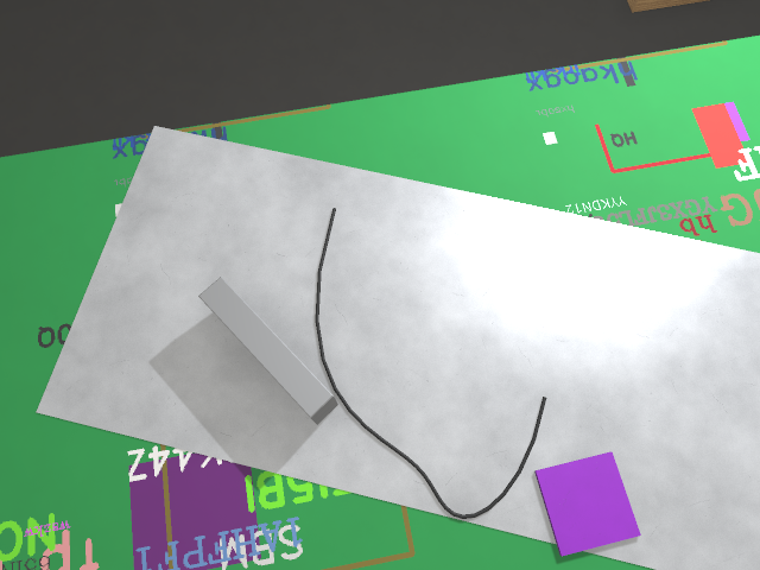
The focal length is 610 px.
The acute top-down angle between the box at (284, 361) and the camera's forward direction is 44 deg.
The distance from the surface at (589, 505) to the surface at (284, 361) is 25 centimeters.
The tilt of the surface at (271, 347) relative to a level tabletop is 0 deg.
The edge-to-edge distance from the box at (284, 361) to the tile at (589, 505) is 16 centimeters.
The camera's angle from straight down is 19 deg.
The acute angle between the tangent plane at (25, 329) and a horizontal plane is 0 deg.
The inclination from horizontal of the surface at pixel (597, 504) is 0 deg.
